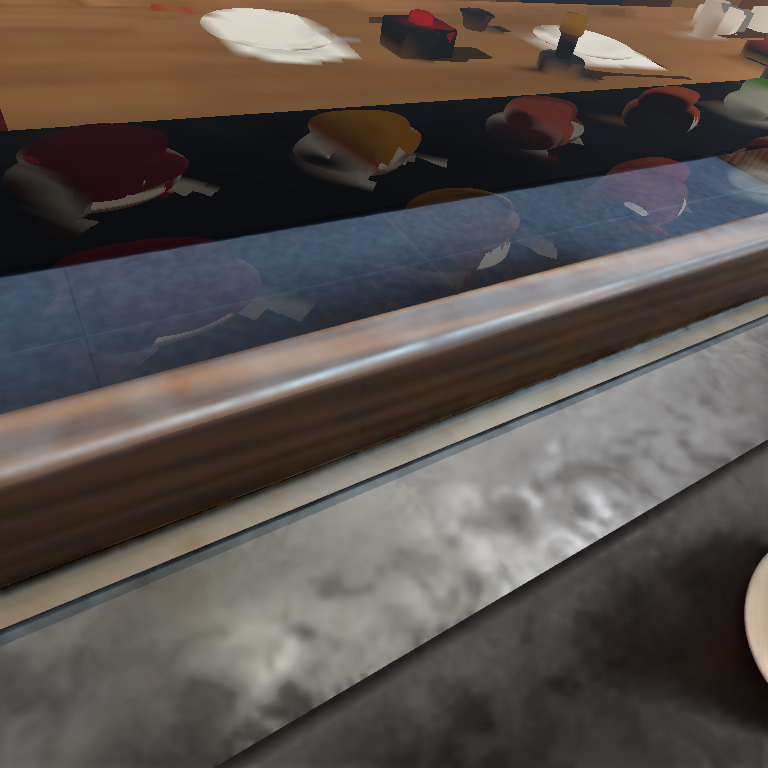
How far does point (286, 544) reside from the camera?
11.66 inches

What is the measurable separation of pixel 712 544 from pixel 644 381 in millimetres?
149

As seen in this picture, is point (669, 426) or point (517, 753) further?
point (669, 426)

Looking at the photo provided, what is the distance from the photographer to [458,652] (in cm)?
25.8

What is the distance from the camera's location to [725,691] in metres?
0.263

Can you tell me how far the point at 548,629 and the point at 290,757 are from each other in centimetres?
13.6

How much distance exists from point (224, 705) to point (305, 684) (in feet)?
0.120

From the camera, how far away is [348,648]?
10.40 inches

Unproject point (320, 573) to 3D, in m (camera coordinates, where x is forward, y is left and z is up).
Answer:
(0.288, 0.034, -0.102)

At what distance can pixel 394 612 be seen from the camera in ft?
0.916

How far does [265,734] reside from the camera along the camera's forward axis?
0.235 meters

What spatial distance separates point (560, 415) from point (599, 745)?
0.209 meters

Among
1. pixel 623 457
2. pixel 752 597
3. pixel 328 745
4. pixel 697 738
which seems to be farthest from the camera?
pixel 623 457

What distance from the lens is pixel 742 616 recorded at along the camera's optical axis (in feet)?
0.957

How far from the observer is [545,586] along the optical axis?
0.288 metres

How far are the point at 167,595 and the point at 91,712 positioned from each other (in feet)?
0.180

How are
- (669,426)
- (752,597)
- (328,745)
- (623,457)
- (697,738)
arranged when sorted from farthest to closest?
(669,426), (623,457), (752,597), (697,738), (328,745)

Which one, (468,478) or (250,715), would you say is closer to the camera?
(250,715)

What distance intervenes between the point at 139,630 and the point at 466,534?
0.178 metres

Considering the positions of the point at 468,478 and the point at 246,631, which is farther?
the point at 468,478

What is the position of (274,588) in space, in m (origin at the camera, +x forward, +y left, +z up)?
(0.279, 0.057, -0.107)

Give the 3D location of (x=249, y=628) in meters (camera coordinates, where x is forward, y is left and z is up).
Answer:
(0.264, 0.066, -0.121)

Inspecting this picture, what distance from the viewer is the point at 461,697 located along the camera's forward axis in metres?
0.245
